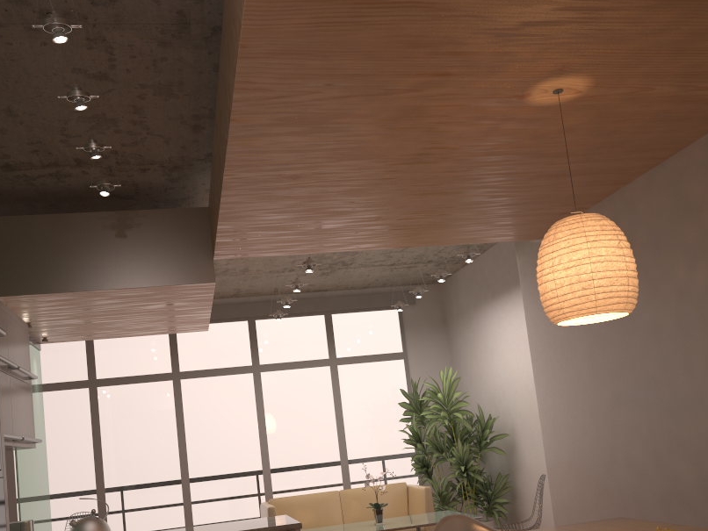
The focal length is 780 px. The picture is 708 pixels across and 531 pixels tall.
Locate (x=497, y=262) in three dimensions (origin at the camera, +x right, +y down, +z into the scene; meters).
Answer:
(1.62, -0.02, 8.86)

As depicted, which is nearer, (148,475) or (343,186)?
(343,186)

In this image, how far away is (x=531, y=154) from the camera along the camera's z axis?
4327 mm

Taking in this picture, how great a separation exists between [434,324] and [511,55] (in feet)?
25.0

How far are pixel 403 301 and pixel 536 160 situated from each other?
6228 mm

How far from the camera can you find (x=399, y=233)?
18.3 ft

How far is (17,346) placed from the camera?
425 centimetres

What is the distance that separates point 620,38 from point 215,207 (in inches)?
105

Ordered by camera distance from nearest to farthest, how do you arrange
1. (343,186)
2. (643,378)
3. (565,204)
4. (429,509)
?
(343,186) → (643,378) → (565,204) → (429,509)

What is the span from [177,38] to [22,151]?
166cm

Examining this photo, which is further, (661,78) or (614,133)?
(614,133)

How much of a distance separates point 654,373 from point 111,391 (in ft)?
22.4

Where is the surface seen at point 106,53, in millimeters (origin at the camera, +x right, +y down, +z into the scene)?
(-1228, -1043, 3975)

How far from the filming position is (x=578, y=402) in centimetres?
577

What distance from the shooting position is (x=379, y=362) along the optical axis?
33.8ft

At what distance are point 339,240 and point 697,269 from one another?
2355mm

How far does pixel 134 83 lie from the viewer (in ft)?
14.1

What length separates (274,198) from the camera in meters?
4.53

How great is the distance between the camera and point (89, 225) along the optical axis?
5.57 m

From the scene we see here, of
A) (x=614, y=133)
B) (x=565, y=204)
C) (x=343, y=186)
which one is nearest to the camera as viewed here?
(x=614, y=133)

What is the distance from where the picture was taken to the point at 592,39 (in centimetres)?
313

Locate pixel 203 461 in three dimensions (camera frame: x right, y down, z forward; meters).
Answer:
(-1.90, 2.45, 9.52)

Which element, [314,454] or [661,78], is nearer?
[661,78]
